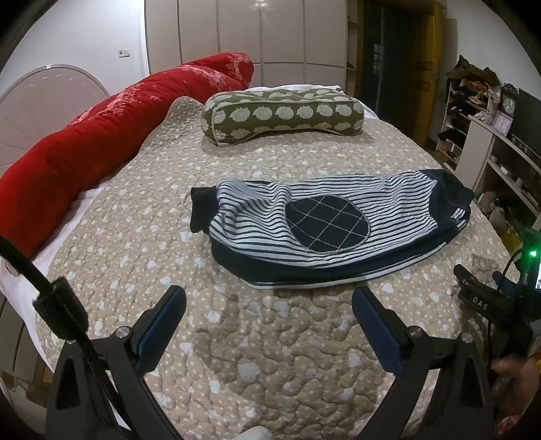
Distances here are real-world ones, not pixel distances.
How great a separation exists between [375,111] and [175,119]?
3.078 metres

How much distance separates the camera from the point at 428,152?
1765mm

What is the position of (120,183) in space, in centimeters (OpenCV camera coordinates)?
(-30.2, -9.1, 33.9)

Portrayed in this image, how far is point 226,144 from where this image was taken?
1.481ft

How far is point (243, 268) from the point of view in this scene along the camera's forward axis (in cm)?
19.5

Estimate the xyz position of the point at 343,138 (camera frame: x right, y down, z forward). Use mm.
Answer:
(182, -218, 453)

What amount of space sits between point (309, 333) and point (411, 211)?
218mm

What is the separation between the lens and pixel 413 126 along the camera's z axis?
6.483 feet

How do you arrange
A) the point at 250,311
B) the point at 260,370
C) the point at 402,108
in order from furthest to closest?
the point at 402,108, the point at 250,311, the point at 260,370

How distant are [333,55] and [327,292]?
2241 mm

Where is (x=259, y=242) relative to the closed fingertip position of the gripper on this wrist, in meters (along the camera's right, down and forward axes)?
(-0.009, -0.022, 0.057)

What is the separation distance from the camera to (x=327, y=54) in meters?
1.454

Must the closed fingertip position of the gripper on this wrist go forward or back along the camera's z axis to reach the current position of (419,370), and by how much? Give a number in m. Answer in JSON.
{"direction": "back", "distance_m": 0.088}

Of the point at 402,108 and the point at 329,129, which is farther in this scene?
the point at 402,108

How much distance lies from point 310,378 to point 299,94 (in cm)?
62.5

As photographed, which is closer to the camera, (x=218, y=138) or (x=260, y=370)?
(x=260, y=370)

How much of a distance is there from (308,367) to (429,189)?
0.311m

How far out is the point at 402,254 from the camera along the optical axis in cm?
20.1

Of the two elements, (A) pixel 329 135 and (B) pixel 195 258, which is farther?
(A) pixel 329 135

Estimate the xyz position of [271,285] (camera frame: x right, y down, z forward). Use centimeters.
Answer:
(0.2, 5.2, 18.6)

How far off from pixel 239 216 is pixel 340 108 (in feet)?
1.341

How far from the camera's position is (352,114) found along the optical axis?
16.95 inches

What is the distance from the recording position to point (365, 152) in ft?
1.336

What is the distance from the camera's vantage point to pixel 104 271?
0.668 feet

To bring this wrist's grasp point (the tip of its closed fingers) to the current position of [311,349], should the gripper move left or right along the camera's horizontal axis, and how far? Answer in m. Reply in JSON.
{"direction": "right", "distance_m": 0.035}

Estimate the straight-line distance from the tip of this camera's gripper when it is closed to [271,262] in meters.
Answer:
0.071

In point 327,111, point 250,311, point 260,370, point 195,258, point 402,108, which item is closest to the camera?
point 260,370
